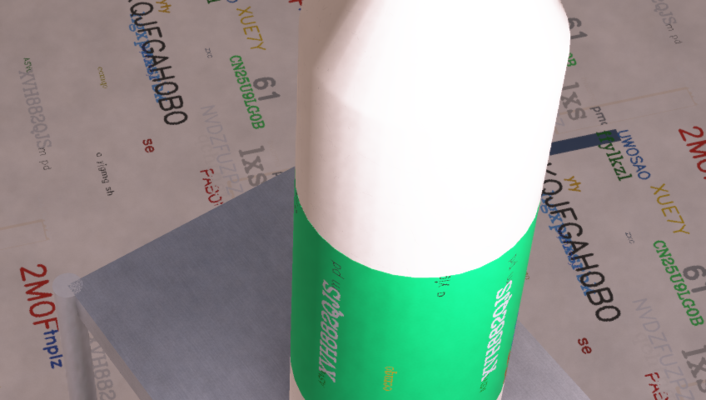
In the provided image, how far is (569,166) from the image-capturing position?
1572 millimetres

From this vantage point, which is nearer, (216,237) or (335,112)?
(335,112)

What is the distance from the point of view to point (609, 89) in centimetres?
162.7

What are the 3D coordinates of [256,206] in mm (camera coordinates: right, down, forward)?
(-44, 3, 843)

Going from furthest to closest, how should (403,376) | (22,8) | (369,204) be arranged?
(22,8), (403,376), (369,204)

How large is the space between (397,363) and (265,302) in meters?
0.147

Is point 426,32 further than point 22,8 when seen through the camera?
No

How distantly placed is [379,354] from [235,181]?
34.83 inches

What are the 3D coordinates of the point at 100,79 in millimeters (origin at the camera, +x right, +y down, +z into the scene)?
(-220, -105, 1610)

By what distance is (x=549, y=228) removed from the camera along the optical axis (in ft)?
5.019

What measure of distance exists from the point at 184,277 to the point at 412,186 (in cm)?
24.6

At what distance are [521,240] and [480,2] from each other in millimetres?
118

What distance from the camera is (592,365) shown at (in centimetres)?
144.9

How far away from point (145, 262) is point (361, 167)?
0.249m

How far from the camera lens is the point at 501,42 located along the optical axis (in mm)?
564

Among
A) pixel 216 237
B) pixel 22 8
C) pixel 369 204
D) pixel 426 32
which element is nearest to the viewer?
pixel 426 32

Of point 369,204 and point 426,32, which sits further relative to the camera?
point 369,204

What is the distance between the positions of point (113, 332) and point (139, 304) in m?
0.018

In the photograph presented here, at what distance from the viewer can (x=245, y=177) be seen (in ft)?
5.085

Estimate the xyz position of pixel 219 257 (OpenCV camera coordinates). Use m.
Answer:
(-0.060, 0.025, 0.825)

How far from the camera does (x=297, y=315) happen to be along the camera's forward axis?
2.302 ft

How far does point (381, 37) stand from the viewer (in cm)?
56.3

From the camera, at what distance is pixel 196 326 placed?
801 mm
